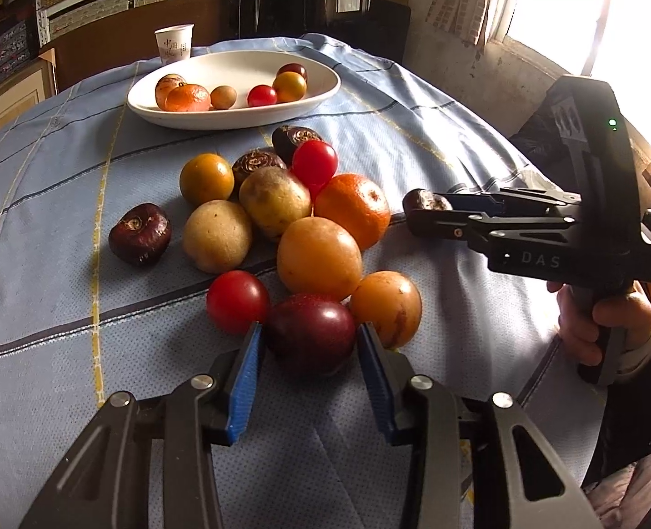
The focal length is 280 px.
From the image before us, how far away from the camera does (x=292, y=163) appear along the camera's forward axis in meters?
0.16

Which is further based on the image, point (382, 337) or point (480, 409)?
point (382, 337)

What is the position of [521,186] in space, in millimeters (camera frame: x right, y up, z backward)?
(252, 98, -284)

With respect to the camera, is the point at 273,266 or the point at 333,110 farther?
the point at 333,110

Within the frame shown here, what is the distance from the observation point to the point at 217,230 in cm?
13.7

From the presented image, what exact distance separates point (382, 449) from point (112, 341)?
0.15 meters

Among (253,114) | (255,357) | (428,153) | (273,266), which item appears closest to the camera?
(255,357)

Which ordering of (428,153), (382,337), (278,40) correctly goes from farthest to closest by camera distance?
(278,40), (428,153), (382,337)

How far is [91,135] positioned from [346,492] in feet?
1.31

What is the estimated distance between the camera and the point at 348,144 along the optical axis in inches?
10.12

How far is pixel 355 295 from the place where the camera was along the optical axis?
13.8cm

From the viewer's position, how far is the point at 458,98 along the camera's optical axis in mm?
1248

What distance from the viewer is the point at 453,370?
0.440ft

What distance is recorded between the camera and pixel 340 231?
0.14 meters

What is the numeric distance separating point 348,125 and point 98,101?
40.1 centimetres

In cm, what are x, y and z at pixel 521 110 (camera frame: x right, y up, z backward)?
(97.3, 74.2, -96.4)

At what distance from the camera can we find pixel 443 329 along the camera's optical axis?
15.2cm

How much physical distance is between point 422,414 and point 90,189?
0.27 meters

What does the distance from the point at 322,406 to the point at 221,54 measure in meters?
0.47

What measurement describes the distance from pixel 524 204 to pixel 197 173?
9.06 inches

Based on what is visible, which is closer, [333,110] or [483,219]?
[483,219]

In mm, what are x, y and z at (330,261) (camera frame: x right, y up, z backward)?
(2, 1, -130)

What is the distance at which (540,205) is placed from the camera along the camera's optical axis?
0.515ft
